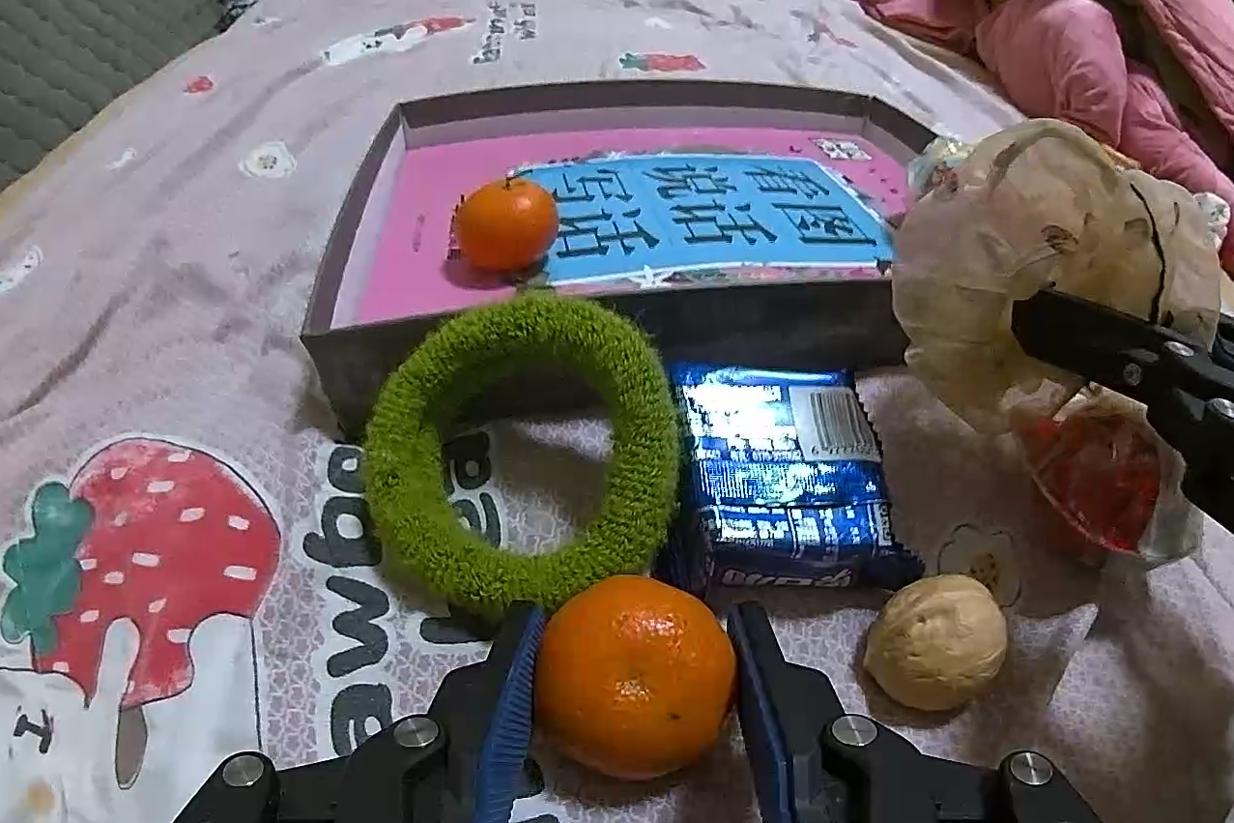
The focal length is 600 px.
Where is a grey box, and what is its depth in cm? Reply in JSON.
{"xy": [796, 319], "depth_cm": 16.8}
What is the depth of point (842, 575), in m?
0.14
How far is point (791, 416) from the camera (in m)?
0.15
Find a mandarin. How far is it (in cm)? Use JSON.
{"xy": [635, 678], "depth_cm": 9.7}
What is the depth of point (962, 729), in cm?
12.0
